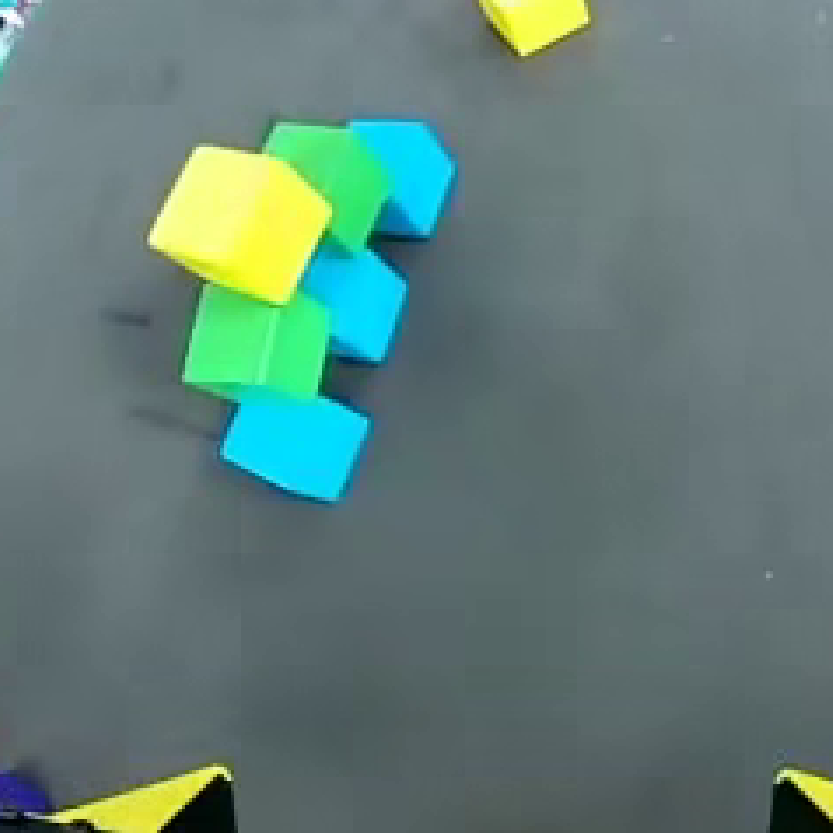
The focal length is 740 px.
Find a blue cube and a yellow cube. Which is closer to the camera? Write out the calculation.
Blue cube: at (299, 446), depth ≈ 21.3 cm
Yellow cube: at (243, 218), depth ≈ 15.8 cm
Comparison: 15.8 < 21.3
Answer: yellow cube
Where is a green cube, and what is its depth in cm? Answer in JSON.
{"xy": [330, 155], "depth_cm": 18.8}
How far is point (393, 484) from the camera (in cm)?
23.6
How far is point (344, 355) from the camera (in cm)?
23.9
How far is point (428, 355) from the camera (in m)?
0.238
